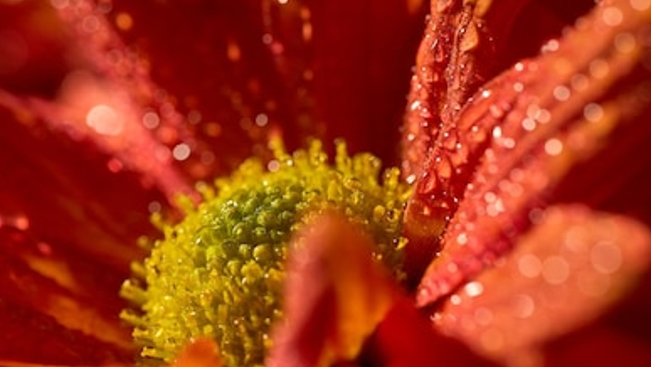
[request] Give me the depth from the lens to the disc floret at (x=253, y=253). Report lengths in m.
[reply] ~0.084 m.
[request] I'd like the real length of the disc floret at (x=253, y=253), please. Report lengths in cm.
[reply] ~1.2 cm.
